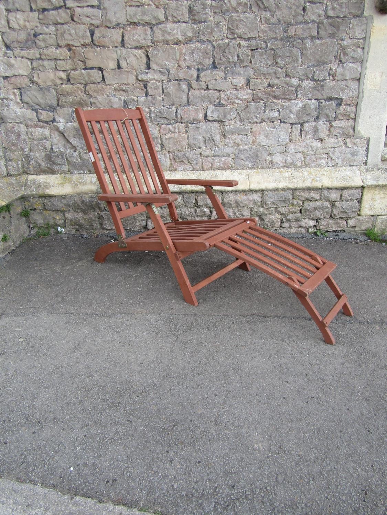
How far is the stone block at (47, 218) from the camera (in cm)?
416.0
